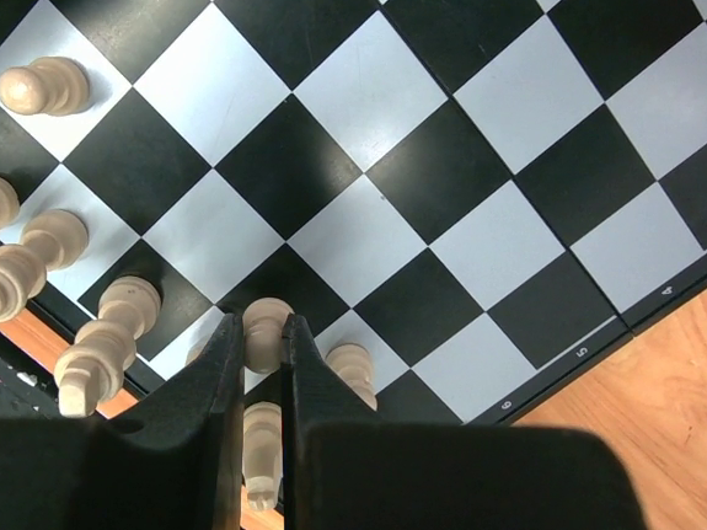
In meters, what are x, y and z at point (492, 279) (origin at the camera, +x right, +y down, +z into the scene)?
(0.044, 0.005, 0.177)

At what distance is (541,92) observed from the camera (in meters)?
0.16

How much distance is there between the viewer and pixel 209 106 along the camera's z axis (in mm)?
145

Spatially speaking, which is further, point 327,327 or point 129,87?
point 327,327

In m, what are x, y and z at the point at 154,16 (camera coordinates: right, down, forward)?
(-0.053, -0.066, 0.135)

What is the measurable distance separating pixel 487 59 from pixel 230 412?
4.77 inches

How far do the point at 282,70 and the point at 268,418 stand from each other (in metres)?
0.10

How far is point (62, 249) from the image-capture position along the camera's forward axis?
14.0cm

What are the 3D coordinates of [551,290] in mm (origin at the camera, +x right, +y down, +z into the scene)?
(64, 8, 182)

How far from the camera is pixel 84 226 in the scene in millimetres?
151

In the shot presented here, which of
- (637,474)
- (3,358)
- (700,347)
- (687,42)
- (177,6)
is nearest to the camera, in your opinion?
(177,6)

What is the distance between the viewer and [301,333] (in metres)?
0.12

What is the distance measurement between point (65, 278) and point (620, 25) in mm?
178

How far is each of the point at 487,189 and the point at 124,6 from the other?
0.12m

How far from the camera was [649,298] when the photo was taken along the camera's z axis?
0.19 metres

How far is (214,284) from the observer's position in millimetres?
165

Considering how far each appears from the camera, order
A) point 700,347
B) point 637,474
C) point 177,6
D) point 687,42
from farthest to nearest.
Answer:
point 637,474 → point 700,347 → point 687,42 → point 177,6

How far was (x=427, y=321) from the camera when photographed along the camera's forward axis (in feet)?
0.59

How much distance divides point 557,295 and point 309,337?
0.321 ft

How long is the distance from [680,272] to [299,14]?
0.15 metres

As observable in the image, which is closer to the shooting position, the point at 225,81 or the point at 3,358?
the point at 225,81

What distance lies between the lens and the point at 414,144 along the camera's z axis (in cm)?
15.7
